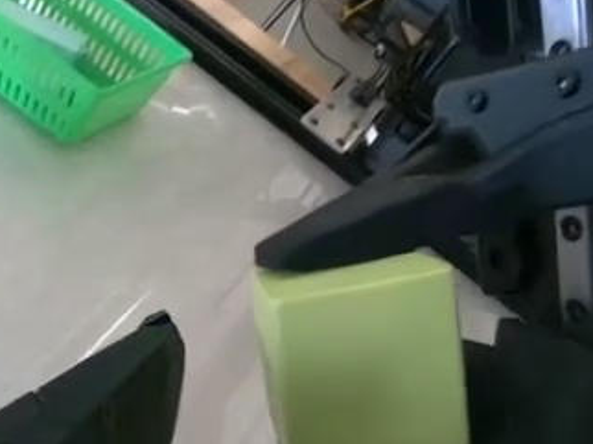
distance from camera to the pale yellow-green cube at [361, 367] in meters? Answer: Approx. 0.097 meters
